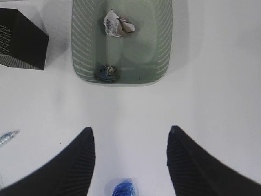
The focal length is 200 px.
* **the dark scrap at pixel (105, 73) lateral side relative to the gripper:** left
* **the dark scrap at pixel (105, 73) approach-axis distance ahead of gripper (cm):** 25.5
